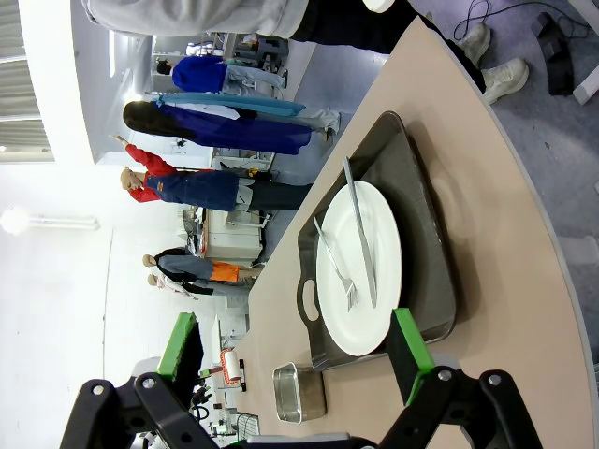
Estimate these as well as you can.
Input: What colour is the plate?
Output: White
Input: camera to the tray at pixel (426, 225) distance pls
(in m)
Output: About 0.38 m
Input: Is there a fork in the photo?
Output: Yes, there is a fork in the photo.
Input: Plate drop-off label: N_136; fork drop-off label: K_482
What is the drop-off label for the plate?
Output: The drop-off label for the plate is N_136.
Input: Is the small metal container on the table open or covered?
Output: The small metal container is open at the top.
